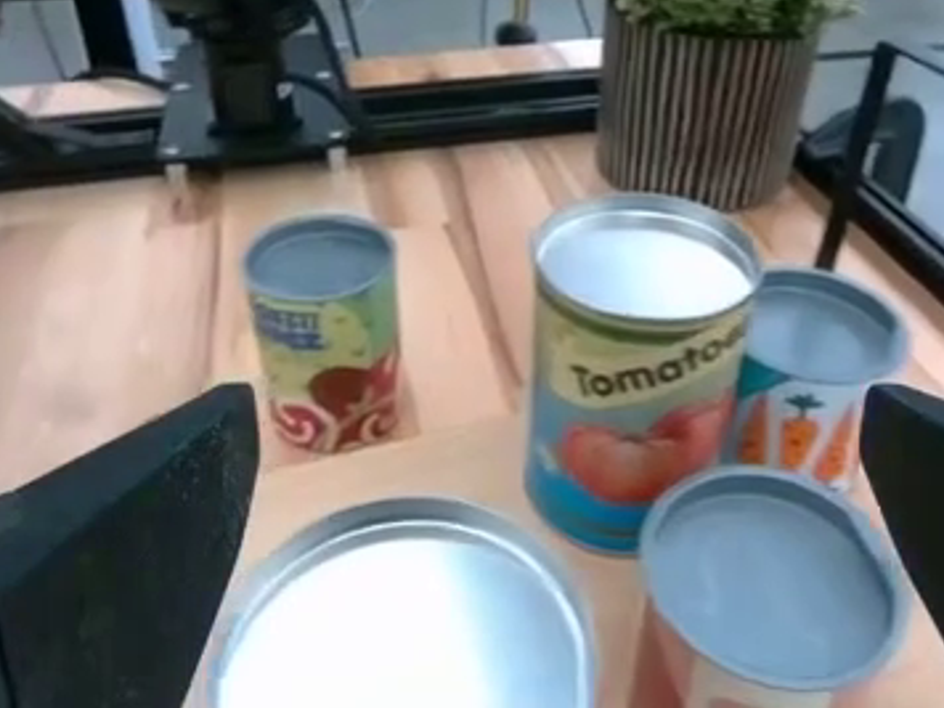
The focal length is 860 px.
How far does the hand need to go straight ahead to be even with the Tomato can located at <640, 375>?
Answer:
Around 11.6 cm forward.
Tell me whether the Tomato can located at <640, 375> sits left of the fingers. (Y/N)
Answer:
N
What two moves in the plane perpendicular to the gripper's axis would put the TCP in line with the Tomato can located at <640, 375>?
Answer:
Move 3.0 cm right and 5.5 cm down.
